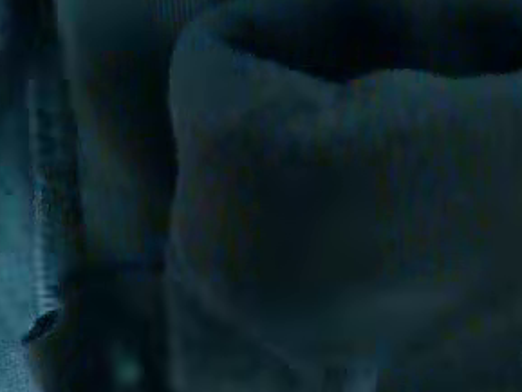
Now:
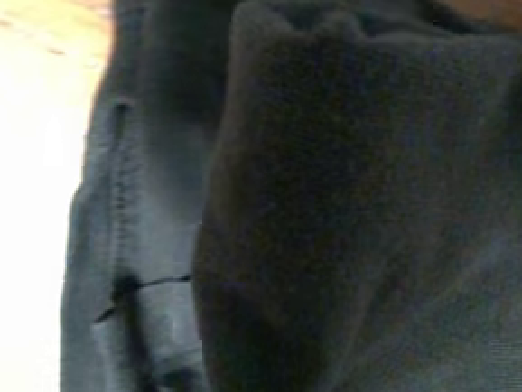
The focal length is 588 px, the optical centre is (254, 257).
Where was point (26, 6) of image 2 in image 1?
out of view
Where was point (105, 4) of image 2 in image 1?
out of view
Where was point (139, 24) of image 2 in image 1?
out of view
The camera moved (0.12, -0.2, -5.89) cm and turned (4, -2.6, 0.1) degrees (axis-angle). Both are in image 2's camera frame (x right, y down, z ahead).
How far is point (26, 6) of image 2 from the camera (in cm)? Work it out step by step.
Match in image 1: out of view, so can't triangulate
Depth by eye: about 13.6 cm
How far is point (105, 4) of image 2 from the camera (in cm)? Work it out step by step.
Match in image 1: out of view, so can't triangulate
Depth by eye: about 13.8 cm
